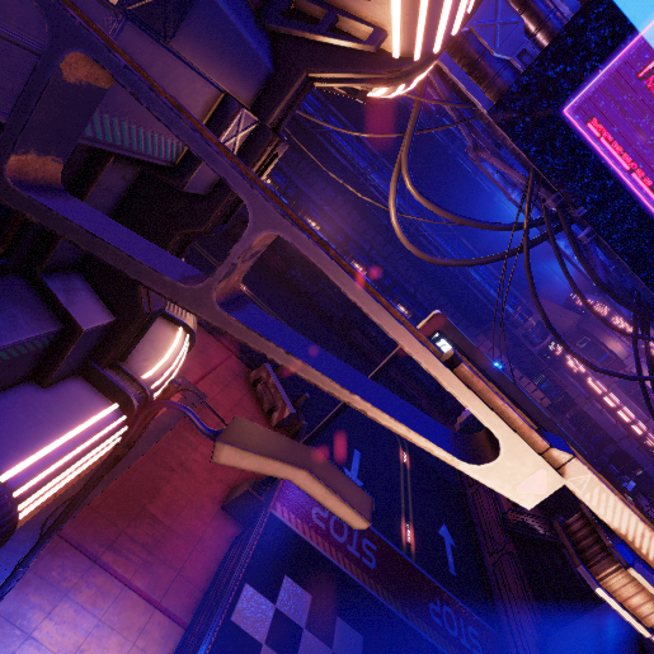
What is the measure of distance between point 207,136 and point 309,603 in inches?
460

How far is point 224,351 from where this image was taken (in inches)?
639

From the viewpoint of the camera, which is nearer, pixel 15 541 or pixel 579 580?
pixel 15 541

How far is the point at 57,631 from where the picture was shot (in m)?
6.34

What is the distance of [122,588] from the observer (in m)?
7.38

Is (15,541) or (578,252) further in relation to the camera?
(578,252)

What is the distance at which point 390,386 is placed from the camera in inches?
1130

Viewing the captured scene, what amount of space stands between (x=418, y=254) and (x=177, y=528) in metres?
8.55

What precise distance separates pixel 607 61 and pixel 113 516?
12.8m

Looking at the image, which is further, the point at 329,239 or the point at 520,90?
the point at 329,239

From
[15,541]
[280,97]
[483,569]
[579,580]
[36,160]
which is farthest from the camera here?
[579,580]

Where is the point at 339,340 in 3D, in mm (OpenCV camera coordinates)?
(976, 1048, 28390)

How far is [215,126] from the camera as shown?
3044mm

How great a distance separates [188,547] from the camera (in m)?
8.83

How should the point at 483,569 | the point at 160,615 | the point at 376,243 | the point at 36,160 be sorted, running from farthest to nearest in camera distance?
the point at 376,243
the point at 483,569
the point at 160,615
the point at 36,160

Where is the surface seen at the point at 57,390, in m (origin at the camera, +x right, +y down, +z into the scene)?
(-2.48, 0.60, 3.91)

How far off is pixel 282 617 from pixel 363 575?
3.72 meters

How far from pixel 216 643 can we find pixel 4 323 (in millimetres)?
7858

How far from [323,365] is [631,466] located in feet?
141

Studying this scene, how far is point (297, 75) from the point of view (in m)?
3.25

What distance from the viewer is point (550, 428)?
28.5 feet

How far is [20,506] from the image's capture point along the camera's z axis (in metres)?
3.08

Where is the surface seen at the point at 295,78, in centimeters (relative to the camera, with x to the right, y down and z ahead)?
(-23, -190, 326)
